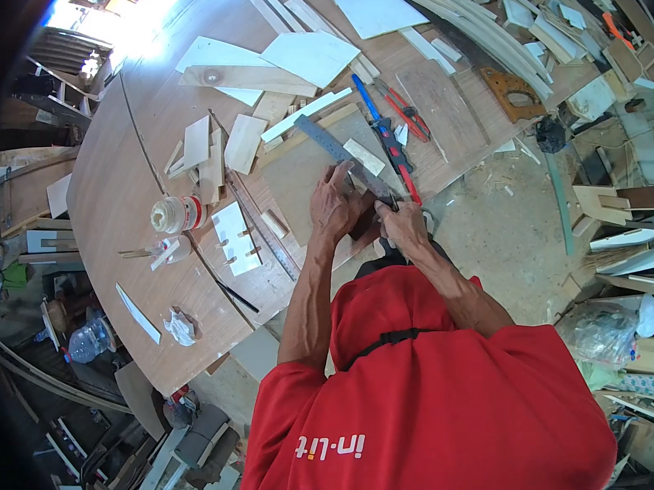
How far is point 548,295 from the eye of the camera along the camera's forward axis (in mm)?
1113

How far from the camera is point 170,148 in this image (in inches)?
22.98

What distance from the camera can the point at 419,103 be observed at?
0.416m

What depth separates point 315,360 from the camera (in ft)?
1.175

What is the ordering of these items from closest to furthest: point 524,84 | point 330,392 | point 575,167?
1. point 330,392
2. point 524,84
3. point 575,167

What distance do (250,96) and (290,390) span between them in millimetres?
580

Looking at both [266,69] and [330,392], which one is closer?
[330,392]

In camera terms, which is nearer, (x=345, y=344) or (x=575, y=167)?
(x=345, y=344)

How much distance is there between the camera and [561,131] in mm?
857

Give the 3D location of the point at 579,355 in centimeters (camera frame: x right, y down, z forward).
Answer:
(152.4, 69.2, 86.3)

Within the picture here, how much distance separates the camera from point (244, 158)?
0.524 metres

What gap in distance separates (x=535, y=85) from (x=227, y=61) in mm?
728

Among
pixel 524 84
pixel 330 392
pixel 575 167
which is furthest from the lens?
pixel 575 167

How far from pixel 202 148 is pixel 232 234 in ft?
0.744

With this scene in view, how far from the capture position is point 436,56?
1.259 feet

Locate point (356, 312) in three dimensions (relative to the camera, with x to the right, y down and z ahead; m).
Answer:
(0.054, 0.125, 0.459)

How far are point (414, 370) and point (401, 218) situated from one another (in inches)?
9.46

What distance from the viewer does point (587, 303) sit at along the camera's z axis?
98.9 cm

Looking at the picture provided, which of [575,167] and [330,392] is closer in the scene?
[330,392]

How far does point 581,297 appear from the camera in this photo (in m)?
1.031

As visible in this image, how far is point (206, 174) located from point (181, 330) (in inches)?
17.16

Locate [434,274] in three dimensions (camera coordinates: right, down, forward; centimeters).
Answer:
(16.6, 4.6, 36.9)

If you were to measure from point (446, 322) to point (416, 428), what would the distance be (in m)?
0.232
